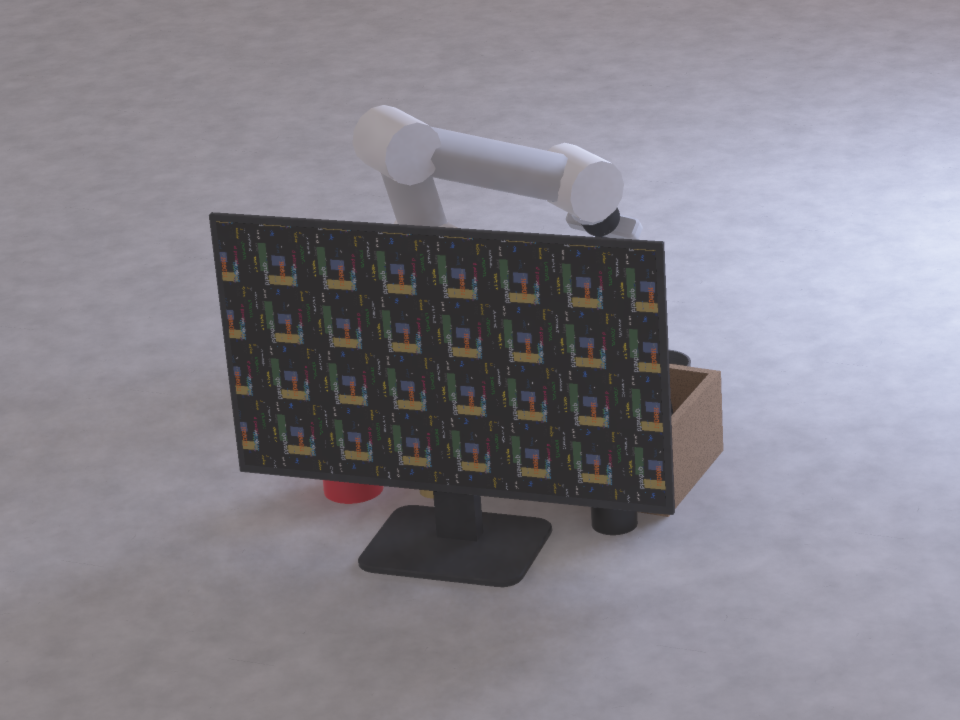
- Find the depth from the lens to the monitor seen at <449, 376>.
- About 3.13 metres
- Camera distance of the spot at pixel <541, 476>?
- About 3.14 metres
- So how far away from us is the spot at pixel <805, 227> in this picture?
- About 4.14 metres
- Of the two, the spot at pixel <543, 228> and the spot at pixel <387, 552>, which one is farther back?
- The spot at pixel <543, 228>
